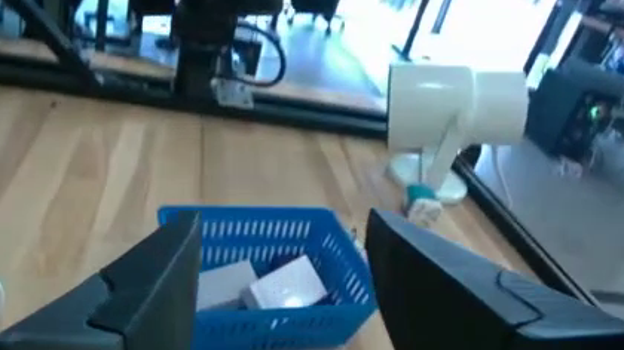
(1) Point (259,119) is how far from the camera?
Solution: 68.2 centimetres
(2) Along the viewing direction, how far away is point (329,251)?
Solution: 42.0 centimetres
(3) Depth order question: does point (274,91) come after point (150,212) going away from the camera? Return a boolean.
Solution: true
(4) Depth reading at point (134,0)?
Solution: 37.5 centimetres
(5) I need to know: is point (57,321) over 8 centimetres from the camera? Return a boolean.
Solution: false
